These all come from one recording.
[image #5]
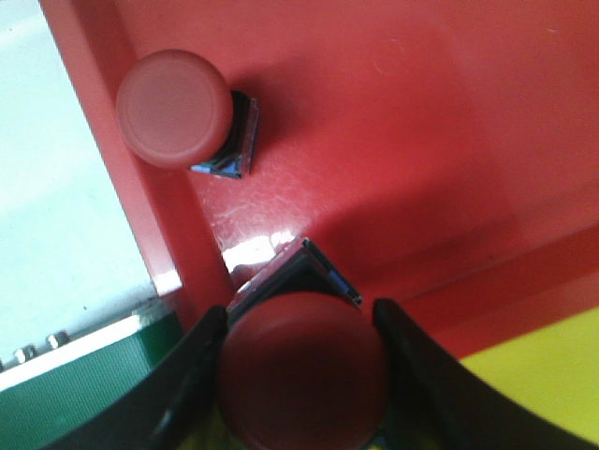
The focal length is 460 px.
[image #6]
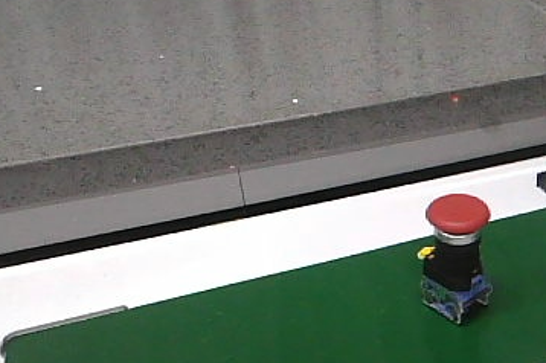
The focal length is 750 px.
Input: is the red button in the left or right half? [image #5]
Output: left
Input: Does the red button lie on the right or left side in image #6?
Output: right
